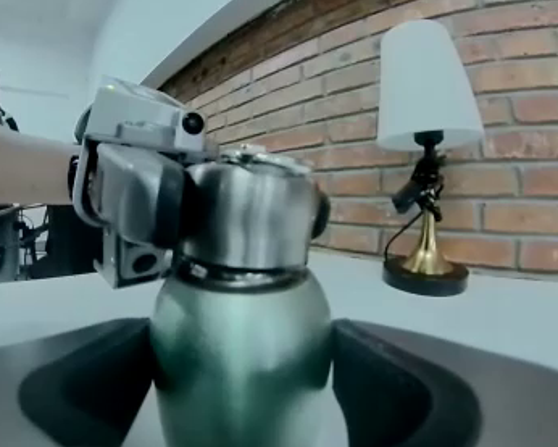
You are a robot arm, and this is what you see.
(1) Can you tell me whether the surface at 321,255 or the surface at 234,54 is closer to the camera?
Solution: The surface at 321,255 is nearer the lens.
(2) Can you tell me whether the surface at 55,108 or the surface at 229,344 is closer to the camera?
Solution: The surface at 229,344 is nearer the lens.
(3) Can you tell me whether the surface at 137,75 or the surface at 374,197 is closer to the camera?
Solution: The surface at 374,197 is nearer the lens.
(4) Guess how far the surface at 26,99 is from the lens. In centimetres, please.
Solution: 166.8 cm from the camera.
